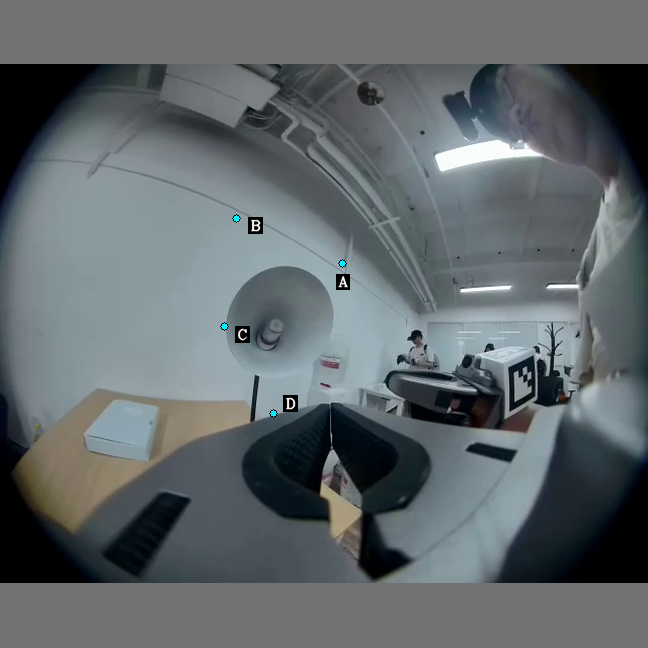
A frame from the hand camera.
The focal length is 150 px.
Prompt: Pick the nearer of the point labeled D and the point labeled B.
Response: the point labeled B

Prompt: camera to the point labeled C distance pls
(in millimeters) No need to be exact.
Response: 911 millimetres

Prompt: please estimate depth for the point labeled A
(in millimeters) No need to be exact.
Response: 1776 millimetres

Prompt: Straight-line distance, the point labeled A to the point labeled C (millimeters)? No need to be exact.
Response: 1450 millimetres

